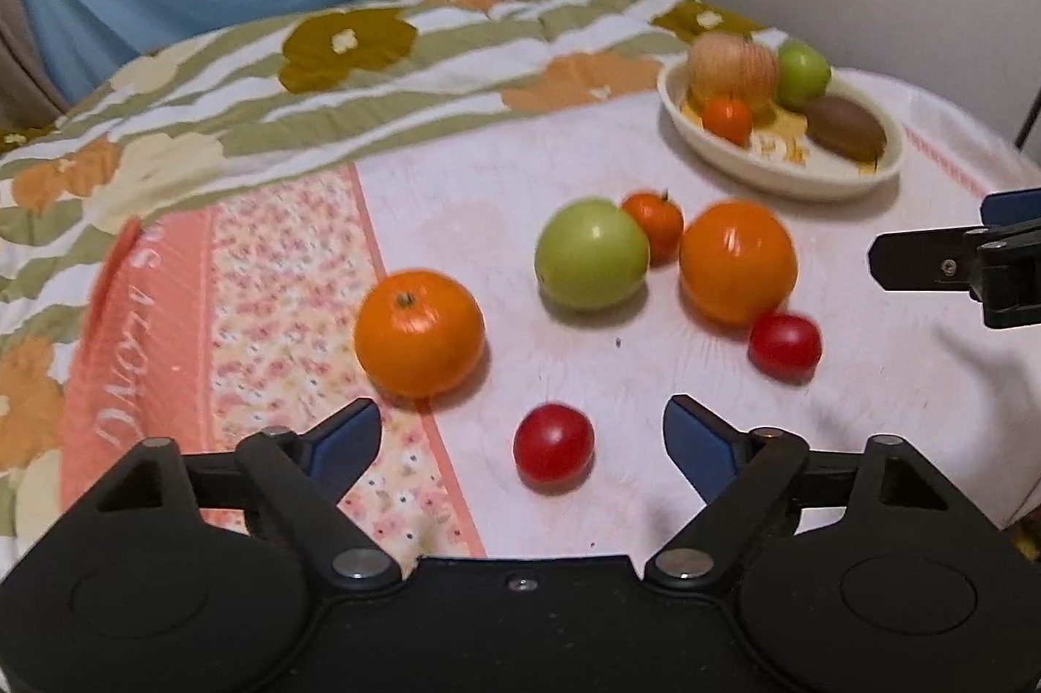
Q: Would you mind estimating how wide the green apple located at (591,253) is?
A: 56 mm
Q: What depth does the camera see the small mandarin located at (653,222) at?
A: 278 mm
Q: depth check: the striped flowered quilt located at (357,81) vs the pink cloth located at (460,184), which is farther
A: the striped flowered quilt
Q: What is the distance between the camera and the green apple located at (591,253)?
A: 247 mm
